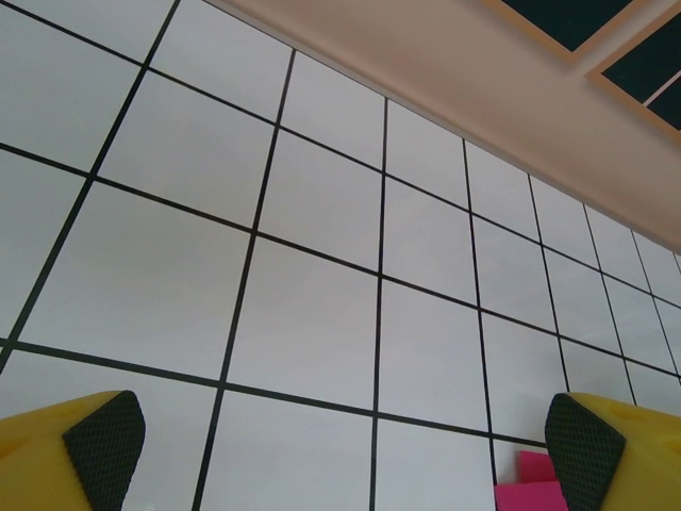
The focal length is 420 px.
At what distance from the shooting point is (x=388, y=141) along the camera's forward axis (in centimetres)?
38.8

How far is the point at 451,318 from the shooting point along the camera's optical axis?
13.16 inches

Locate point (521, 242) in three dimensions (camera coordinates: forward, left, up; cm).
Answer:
(42.6, -18.6, 1.6)

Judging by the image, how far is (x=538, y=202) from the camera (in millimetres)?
474

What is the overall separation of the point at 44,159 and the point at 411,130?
0.998 feet

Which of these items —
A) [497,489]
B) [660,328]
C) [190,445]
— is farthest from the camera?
[660,328]

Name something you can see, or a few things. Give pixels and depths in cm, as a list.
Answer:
- sheet (531, 493): 28.7 cm

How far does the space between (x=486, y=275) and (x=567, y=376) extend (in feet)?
0.38

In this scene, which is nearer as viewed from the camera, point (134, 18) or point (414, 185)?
point (134, 18)

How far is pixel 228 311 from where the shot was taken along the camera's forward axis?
249 millimetres

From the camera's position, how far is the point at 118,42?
0.29 m

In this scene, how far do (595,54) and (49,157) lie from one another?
0.46m

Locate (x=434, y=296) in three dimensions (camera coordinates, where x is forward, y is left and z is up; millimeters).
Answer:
(335, -76, -31)

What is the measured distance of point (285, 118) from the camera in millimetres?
336

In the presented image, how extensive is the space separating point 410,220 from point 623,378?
275 millimetres

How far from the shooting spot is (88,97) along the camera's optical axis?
0.26 meters

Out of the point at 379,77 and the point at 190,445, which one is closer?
the point at 190,445

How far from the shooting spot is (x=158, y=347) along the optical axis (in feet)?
0.73
